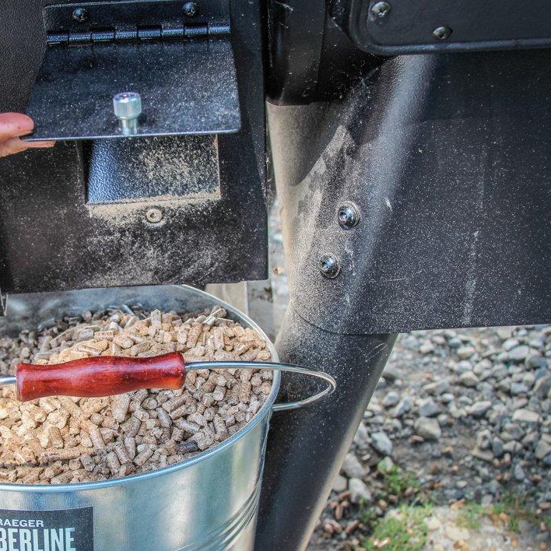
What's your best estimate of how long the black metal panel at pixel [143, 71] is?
~12.4 cm.

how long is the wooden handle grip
~10.8 cm.

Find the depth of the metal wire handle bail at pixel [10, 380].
~79.6 cm.

